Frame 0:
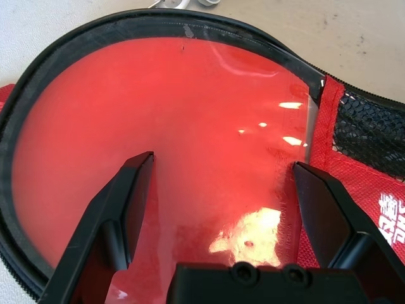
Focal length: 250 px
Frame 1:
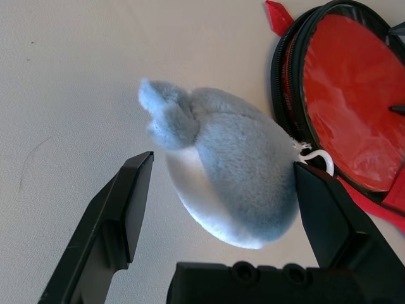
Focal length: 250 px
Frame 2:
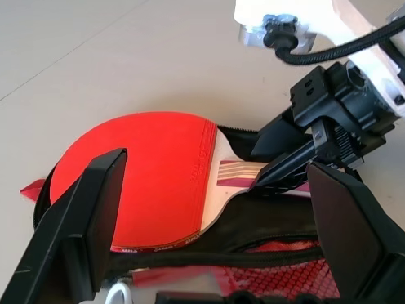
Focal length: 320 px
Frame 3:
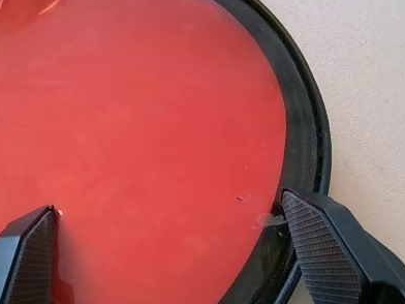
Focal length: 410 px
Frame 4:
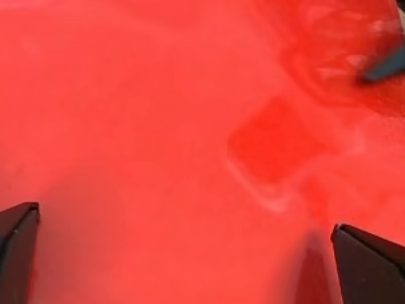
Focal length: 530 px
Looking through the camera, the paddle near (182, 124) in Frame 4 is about 0.152m away.
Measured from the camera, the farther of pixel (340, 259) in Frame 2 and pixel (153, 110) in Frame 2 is pixel (153, 110) in Frame 2.
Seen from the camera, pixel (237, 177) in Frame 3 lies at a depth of 0.141m.
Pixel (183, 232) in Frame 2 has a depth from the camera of 0.239m.
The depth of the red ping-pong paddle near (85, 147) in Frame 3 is 0.137m.
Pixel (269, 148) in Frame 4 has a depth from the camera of 0.154m.
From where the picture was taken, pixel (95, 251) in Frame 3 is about 0.122m away.
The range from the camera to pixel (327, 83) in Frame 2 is 0.223m.
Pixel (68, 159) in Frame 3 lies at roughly 0.135m from the camera.
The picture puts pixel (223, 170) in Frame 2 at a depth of 0.283m.
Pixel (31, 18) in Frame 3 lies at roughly 0.156m from the camera.
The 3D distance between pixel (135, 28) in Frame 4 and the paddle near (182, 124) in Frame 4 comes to 0.035m.
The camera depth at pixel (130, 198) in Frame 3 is 0.131m.
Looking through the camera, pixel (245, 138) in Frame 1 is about 0.124m away.
